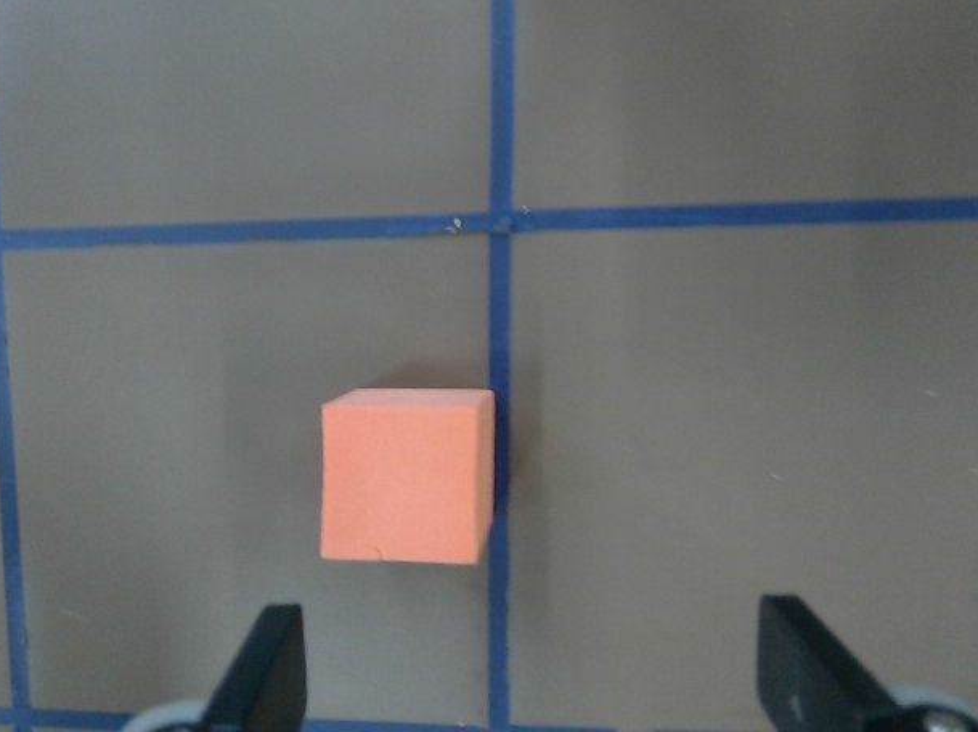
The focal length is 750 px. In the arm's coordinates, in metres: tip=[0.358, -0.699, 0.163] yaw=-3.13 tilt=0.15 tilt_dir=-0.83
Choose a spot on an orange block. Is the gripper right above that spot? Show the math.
Orange block: pixel (408, 451)
Where the gripper would land: (540, 479)
Gap right in the image ≈ -0.047 m
Gap up in the image ≈ 0.022 m
Image right, in the arm's axes = (cos(yaw), sin(yaw)) = (cos(-3.13), sin(-3.13)) = (-1.000, -0.012)
Image up, in the arm's axes = (-sin(yaw), cos(yaw)) = (0.012, -1.000)
Move = gap right × image right + gap up × image up = -0.047 × (-1.000, -0.012) + 0.022 × (0.012, -1.000) = (0.047, -0.021) m
Goal = tip + move = (0.358, -0.699) + (0.047, -0.021) = (0.405, -0.720) m
Distance to move = √(0.047² + (-0.021)²) = 0.051 m
Lined up (within 0.02 m)? 0.051 ≥ 0.02, so no
